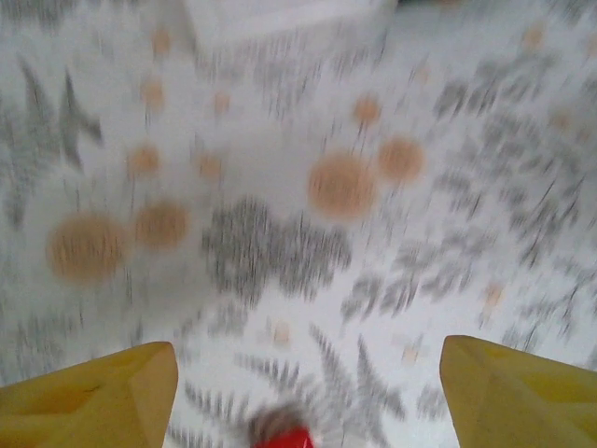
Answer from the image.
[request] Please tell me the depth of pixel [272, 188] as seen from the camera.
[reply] 21.5 cm.
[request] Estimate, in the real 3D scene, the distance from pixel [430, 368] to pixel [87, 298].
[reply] 19.2 cm.
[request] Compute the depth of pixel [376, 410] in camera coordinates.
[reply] 19.7 cm.
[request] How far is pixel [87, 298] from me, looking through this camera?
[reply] 19.2 cm.
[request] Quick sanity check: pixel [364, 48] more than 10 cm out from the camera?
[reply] Yes.
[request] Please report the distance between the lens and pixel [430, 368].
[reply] 20.4 cm.
